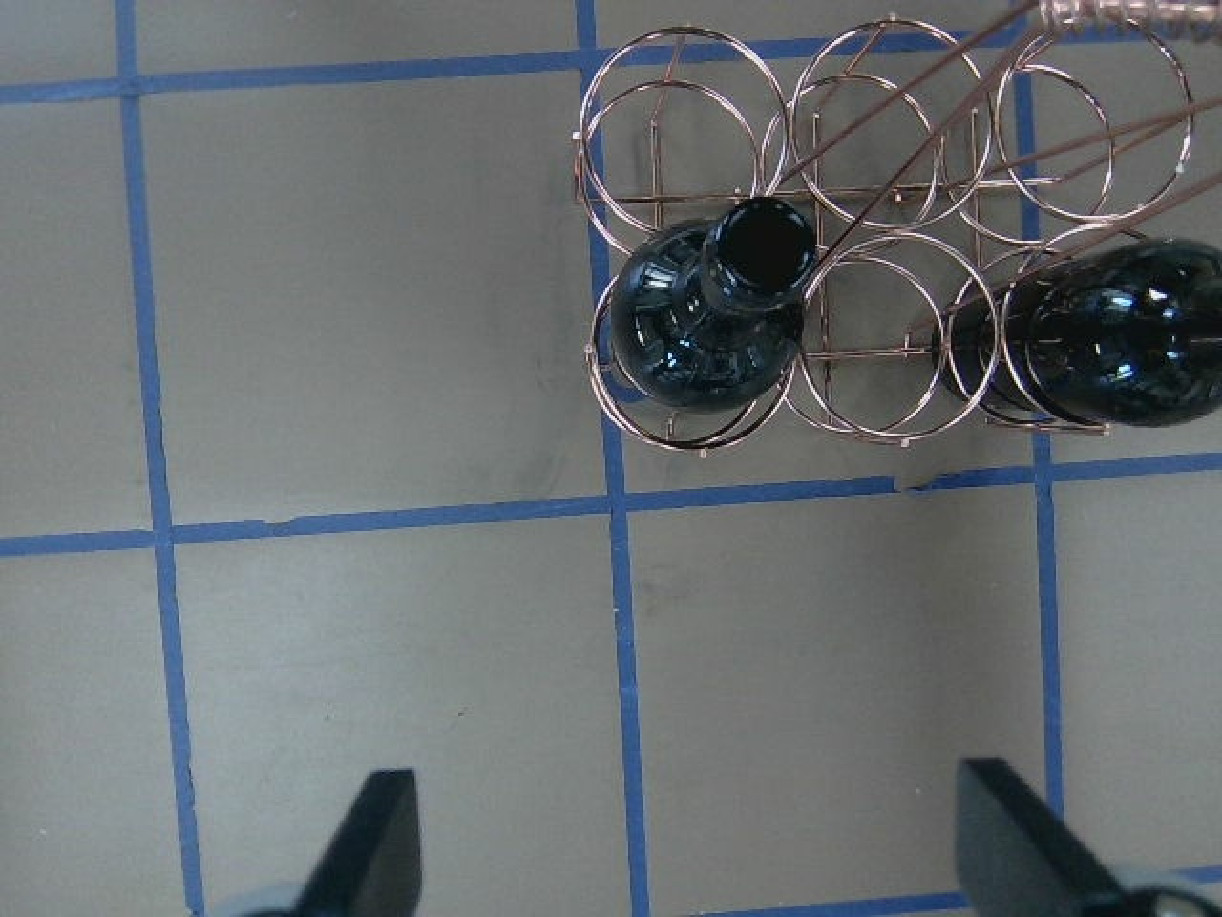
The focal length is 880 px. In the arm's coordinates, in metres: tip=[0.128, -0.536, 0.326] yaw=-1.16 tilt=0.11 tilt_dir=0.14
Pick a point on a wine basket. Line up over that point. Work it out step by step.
Wine basket: at (814, 193)
Going straight down, the gripper lands at: (622, 574)
Error right in the image ≈ 0.097 m
Error up in the image ≈ 0.195 m
Image right, in the arm's axes = (cos(yaw), sin(yaw)) = (cos(-1.16), sin(-1.16)) = (0.399, -0.917)
Image up, in the arm's axes = (-sin(yaw), cos(yaw)) = (0.917, 0.399)
Move = error right × image right + error up × image up = 0.097 × (0.399, -0.917) + 0.195 × (0.917, 0.399) = (0.218, -0.011) m
Goal = tip + move = (0.128, -0.536) + (0.218, -0.011) = (0.346, -0.547) m
Distance to move = √(0.218² + (-0.011)²) = 0.218 m
Lined up before moving (within 0.02 m)? 0.218 ≥ 0.02, so no
